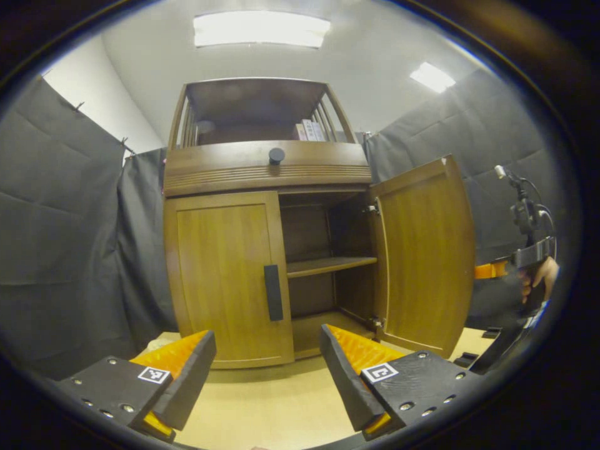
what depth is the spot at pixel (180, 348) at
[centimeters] 8.9 cm
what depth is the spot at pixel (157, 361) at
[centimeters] 6.7 cm
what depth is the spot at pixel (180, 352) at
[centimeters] 8.4 cm
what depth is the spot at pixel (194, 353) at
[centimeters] 8.9 cm
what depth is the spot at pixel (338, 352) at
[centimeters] 10.0 cm
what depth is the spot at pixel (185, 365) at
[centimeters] 7.4 cm
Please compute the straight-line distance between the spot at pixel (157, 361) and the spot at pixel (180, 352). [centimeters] 1.9 cm
